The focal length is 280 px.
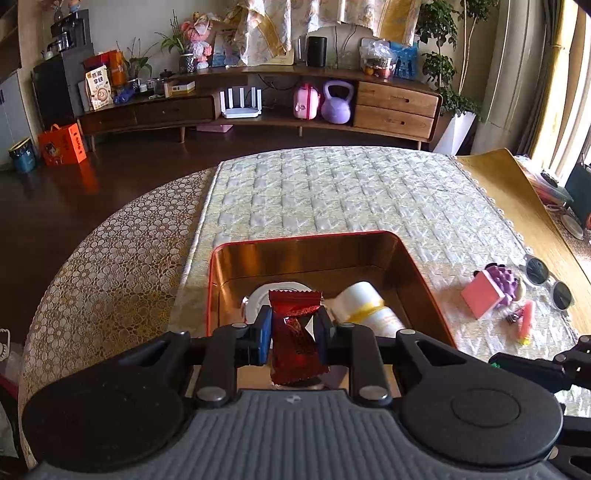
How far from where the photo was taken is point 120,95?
1474 millimetres

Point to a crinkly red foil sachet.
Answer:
(296, 332)

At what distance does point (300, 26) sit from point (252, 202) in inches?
59.38

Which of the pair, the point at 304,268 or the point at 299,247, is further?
the point at 304,268

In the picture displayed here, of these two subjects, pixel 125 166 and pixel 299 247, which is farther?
pixel 125 166

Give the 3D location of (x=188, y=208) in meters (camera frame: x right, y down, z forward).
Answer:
(-0.156, -0.056, 0.394)

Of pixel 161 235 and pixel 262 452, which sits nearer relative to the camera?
pixel 262 452

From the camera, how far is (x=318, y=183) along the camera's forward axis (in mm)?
443

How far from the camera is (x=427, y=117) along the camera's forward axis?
139.7 centimetres

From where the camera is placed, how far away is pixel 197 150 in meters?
1.586

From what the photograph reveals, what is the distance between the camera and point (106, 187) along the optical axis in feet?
4.330

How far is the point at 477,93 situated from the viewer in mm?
1336

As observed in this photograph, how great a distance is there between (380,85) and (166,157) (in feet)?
4.407

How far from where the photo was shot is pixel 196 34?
1.321m

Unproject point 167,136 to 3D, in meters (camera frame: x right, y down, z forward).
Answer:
(-0.903, -0.793, 1.751)

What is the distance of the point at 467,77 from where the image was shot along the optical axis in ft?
4.199

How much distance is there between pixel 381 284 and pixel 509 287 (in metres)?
0.160

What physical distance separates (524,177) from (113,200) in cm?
167.8
